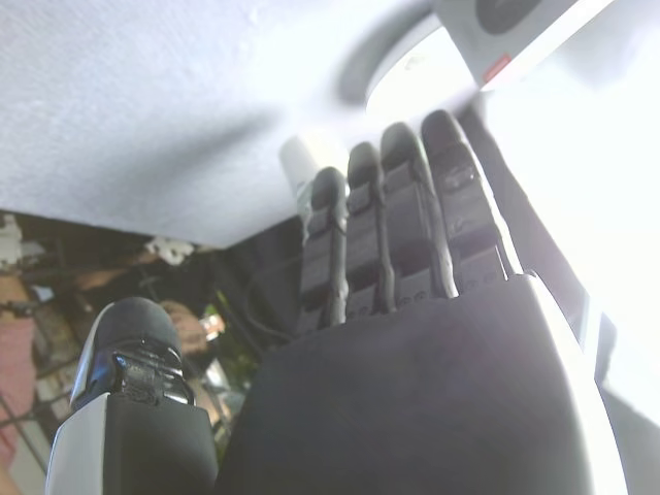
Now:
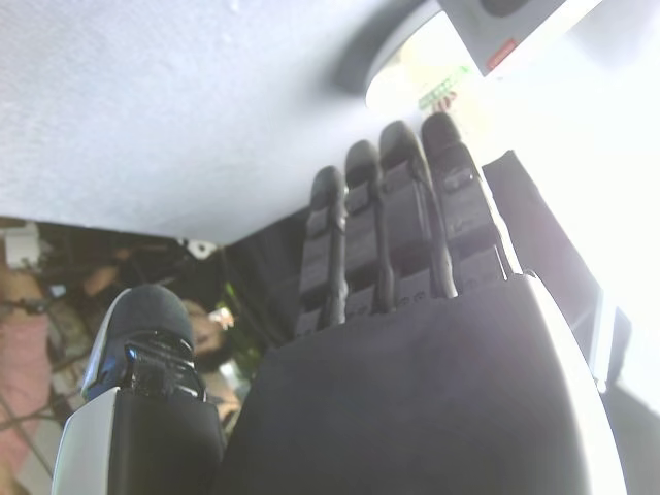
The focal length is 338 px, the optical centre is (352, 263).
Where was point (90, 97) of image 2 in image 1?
[112, 98]
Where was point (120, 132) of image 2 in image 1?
[135, 133]
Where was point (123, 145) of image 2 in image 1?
[136, 146]
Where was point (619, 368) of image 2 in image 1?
[605, 370]
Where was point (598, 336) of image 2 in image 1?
[585, 339]
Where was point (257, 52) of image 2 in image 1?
[269, 60]
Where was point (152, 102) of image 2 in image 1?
[168, 105]
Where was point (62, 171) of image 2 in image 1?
[76, 169]
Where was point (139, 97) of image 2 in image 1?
[157, 100]
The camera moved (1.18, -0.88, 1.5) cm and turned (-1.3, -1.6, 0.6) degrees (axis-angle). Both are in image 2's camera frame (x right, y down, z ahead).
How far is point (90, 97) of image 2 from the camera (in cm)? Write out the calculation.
Match in image 1: (112, 98)
Lens distortion: small
Corrected for the turn = (112, 98) rotated by (1.3, 1.6, -0.6) degrees = (122, 94)
Shift in x = 122 - 90 = 32 px
Pixels from centre = 122 - 352 = -230 px
Depth = (focal length * move right - pixels from centre * move ahead) / shift = (338 * 1.18 - (-230) * 1.5) / 32 = (398.84 - (-345)) / 32 = 743.84 / 32 = 23.2 cm
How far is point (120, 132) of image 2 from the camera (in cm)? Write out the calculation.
Match in image 1: (135, 133)
Lens distortion: small
Corrected for the turn = (135, 133) rotated by (1.3, 1.6, -0.6) degrees = (145, 129)
Shift in x = 145 - 120 = 25 px
Pixels from centre = 145 - 352 = -207 px
Depth = (focal length * move right - pixels from centre * move ahead) / shift = (338 * 1.18 - (-207) * 1.5) / 25 = (398.84 - (-310.5)) / 25 = 709.34 / 25 = 28.4 cm
